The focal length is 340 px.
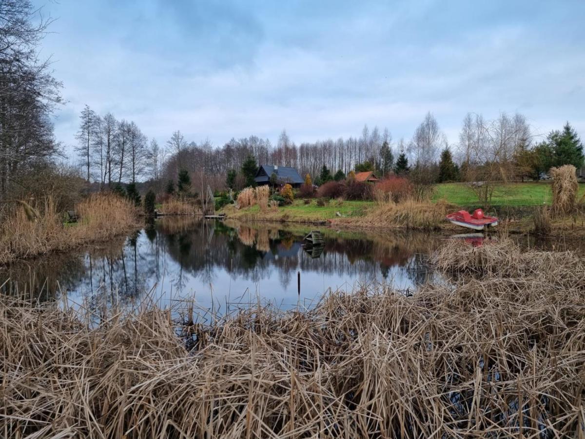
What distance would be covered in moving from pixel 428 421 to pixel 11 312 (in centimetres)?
392

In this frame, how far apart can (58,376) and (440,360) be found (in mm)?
3030

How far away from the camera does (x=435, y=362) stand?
8.63 feet

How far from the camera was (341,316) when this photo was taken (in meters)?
3.76

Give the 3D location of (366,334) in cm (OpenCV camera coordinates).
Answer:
(58, 90, 267)

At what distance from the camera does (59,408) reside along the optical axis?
6.43 ft

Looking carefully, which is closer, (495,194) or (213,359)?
(213,359)

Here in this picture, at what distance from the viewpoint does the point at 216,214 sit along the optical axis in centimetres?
2834

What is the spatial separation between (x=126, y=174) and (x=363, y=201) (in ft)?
73.5

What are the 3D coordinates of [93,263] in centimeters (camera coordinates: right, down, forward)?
(-538, 119, 917)

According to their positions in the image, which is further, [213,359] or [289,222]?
[289,222]

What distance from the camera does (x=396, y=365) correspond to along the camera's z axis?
202 cm

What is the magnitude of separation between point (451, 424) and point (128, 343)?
248cm

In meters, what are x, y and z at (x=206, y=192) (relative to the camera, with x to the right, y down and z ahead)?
(-7.93, -2.49, 31.27)

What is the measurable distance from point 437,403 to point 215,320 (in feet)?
8.03

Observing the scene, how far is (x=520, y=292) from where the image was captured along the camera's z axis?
443cm

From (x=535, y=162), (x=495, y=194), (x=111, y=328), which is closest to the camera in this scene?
(x=111, y=328)

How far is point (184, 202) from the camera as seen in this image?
3069 centimetres

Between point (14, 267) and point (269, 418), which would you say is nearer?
point (269, 418)

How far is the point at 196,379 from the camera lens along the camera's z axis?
207cm

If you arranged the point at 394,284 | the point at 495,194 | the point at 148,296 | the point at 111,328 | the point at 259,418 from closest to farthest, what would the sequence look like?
the point at 259,418 < the point at 111,328 < the point at 148,296 < the point at 394,284 < the point at 495,194

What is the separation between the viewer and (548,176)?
23.7 m

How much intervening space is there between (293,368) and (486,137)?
17.1 metres
